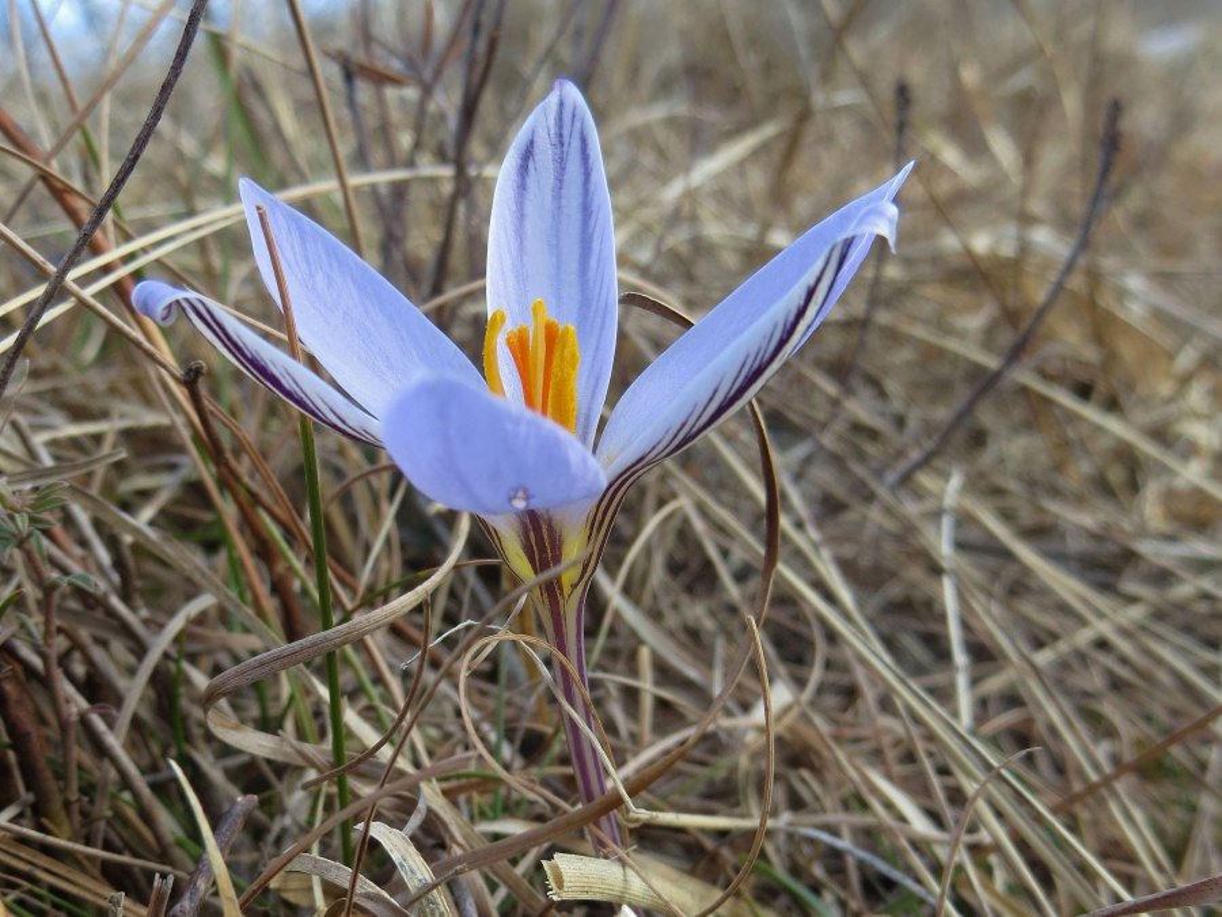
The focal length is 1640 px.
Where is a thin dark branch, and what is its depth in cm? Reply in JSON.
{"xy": [1040, 311], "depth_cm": 22.6}
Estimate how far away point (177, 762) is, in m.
0.157
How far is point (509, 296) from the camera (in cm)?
14.2
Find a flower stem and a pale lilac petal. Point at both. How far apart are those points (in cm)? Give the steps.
Flower stem: at (580, 712), depth: about 13.7 cm
Pale lilac petal: at (558, 243), depth: about 14.1 cm
Gap across the image: about 4.0 cm
Depth gap = 14.1 - 13.7 = 0.4 cm
Straight-line distance = sqrt(gap across the image^2 + depth gap^2) = sqrt(4.0^2 + 0.4^2) = 4.0 cm
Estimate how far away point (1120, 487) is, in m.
0.281
